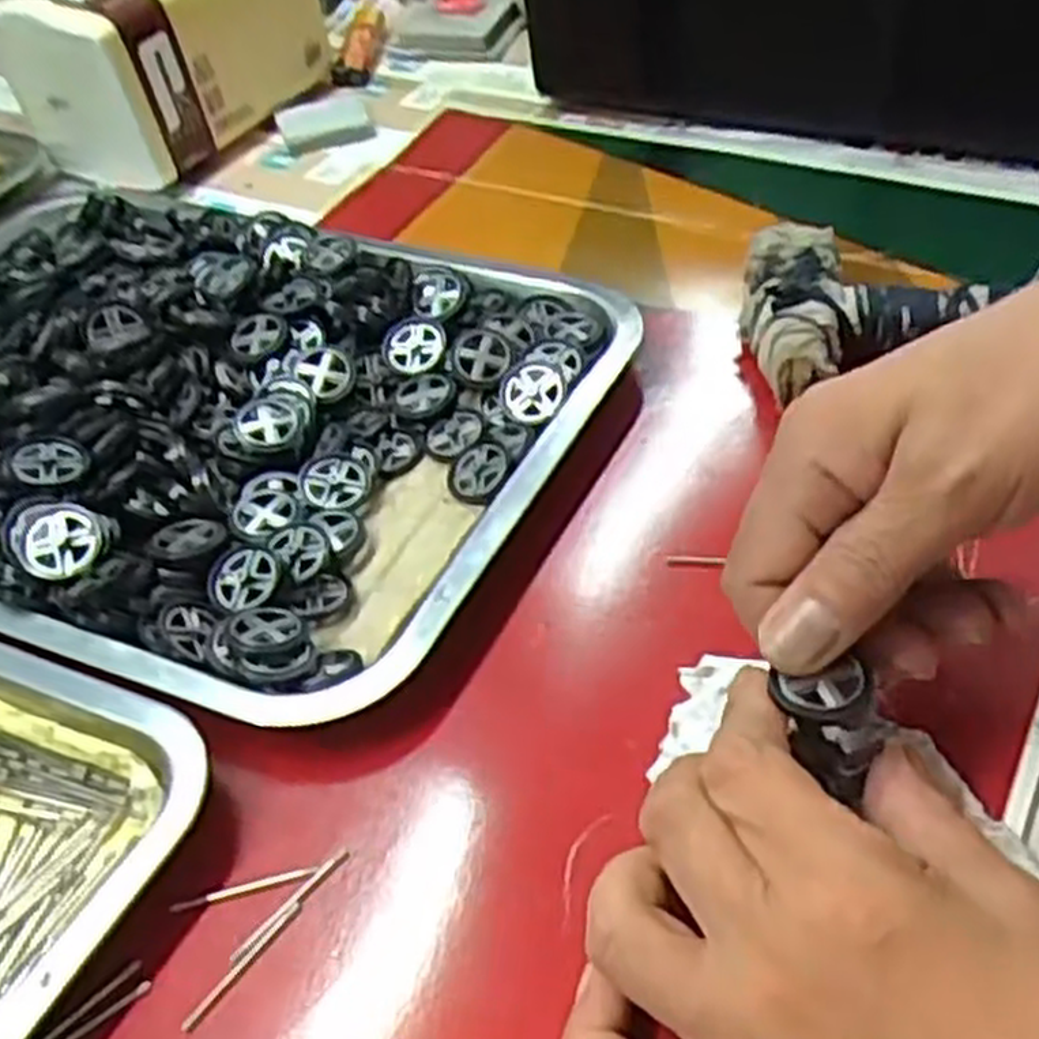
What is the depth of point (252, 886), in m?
0.319
